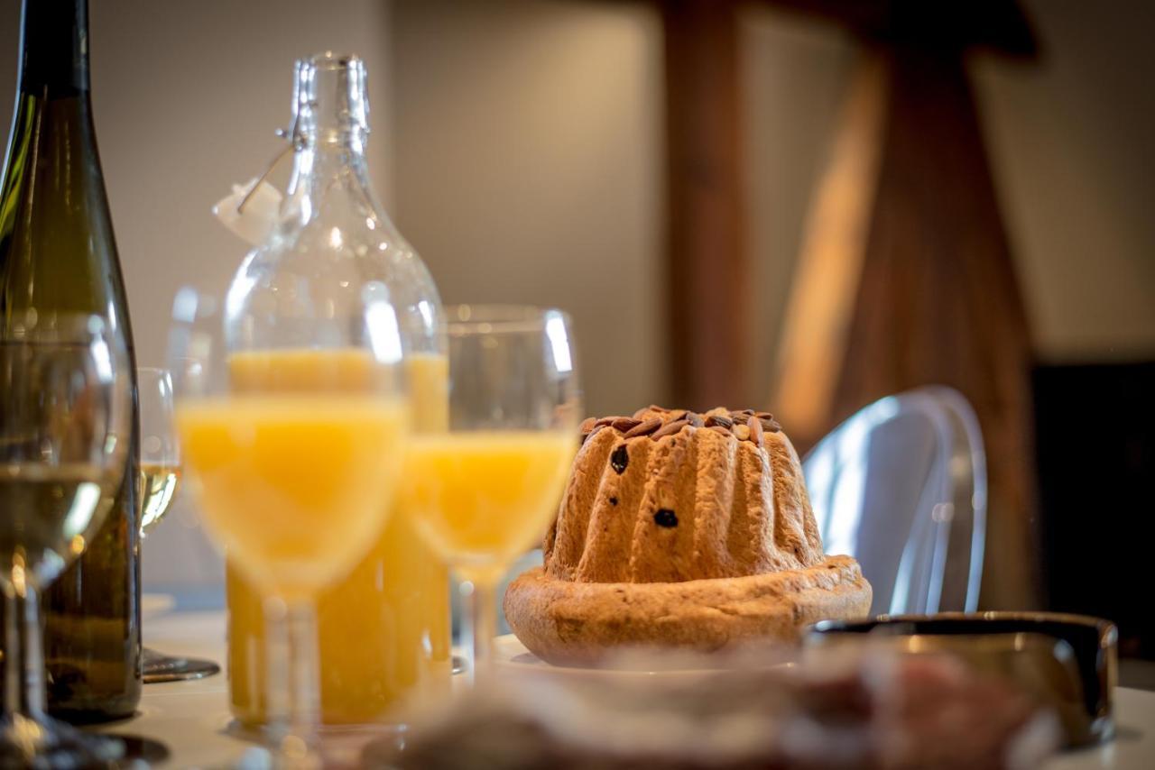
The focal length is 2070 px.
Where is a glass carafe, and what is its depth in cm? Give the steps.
Position in the image: (401, 567)
Edge pixels: (327, 54), (364, 719)
Apparent size = √((364 - 327)² + (719 - 54)²) = 666 px
Actual size ≈ 32.3 cm
Depth = focal length × actual size / apparent size = 2070 × 32.3 / 666 = 100.4 cm
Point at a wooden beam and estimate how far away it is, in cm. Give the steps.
Position in the image: (949, 301)
Edge pixels: (903, 48), (1005, 606)
Apparent size = √((1005 - 903)² + (606 - 48)²) = 567 px
Actual size ≈ 118.7 cm
Depth = focal length × actual size / apparent size = 2070 × 118.7 / 567 = 433.3 cm
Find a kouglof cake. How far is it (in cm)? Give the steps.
Position in the image: (681, 542)
Edge pixels: (512, 583), (813, 517)
Apparent size = √((813 - 512)² + (583 - 517)²) = 308 px
Actual size ≈ 16.3 cm
Depth = focal length × actual size / apparent size = 2070 × 16.3 / 308 = 109.5 cm
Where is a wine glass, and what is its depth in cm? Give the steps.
Position in the image: (497, 450)
Edge pixels: (473, 675), (521, 308)
Apparent size = √((521 - 473)² + (675 - 308)²) = 370 px
Actual size ≈ 16.3 cm
Depth = focal length × actual size / apparent size = 2070 × 16.3 / 370 = 91.2 cm
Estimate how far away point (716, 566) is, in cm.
107.8
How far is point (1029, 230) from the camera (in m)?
4.719
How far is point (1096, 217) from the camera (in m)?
4.766
